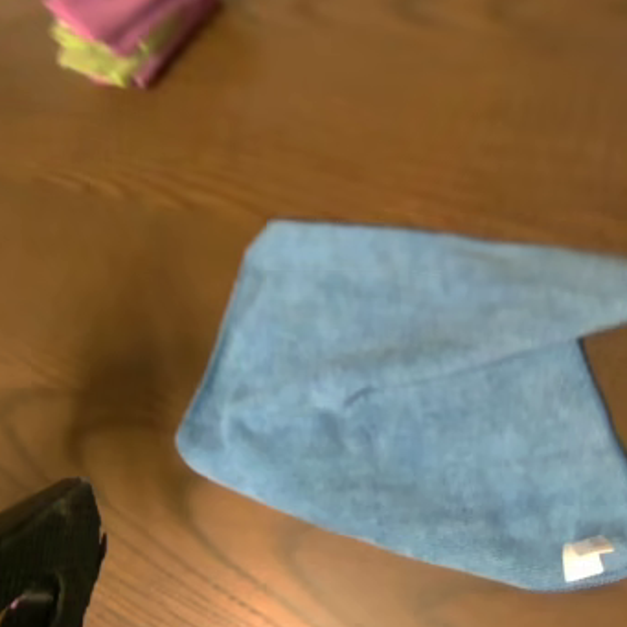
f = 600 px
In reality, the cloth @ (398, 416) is 0.290 metres wide.
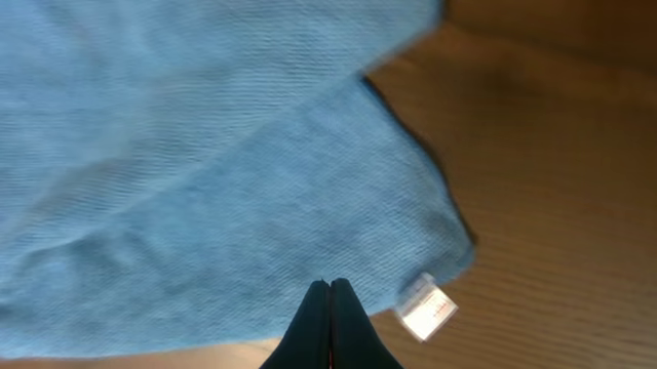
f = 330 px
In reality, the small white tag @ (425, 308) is 0.026 metres wide.
